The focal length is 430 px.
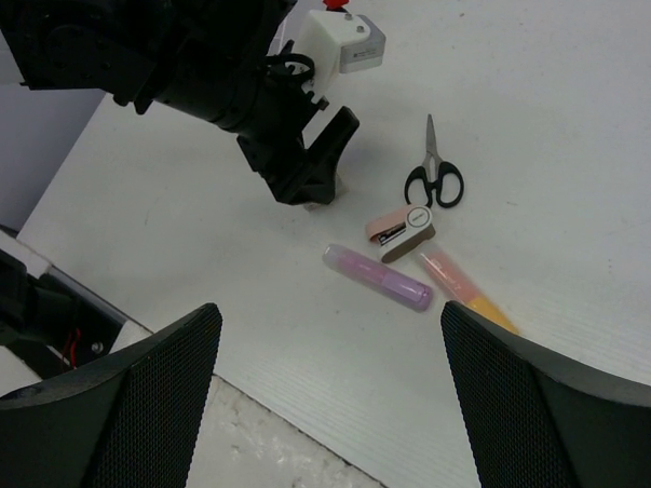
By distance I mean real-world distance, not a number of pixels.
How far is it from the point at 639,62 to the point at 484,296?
26.8 centimetres

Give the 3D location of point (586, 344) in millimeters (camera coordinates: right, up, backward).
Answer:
(205, -79, -325)

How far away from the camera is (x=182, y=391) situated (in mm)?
111

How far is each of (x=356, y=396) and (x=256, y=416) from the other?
0.10 metres

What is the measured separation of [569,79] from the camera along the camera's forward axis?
1.349ft

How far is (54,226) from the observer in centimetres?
66.8

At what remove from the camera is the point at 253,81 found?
0.32m

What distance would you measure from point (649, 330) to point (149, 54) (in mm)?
401

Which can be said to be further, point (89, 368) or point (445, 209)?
point (445, 209)

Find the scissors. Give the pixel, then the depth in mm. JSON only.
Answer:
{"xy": [434, 179], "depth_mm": 430}

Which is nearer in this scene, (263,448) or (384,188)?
(263,448)

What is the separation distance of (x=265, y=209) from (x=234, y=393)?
0.21 m

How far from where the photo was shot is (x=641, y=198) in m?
0.35

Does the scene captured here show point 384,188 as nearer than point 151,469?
No

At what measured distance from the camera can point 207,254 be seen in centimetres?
51.8

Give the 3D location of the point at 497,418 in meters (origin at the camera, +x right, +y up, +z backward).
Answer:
(0.041, -0.041, -0.098)

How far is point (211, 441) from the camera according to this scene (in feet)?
1.38

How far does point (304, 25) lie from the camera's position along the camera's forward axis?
33.6 centimetres
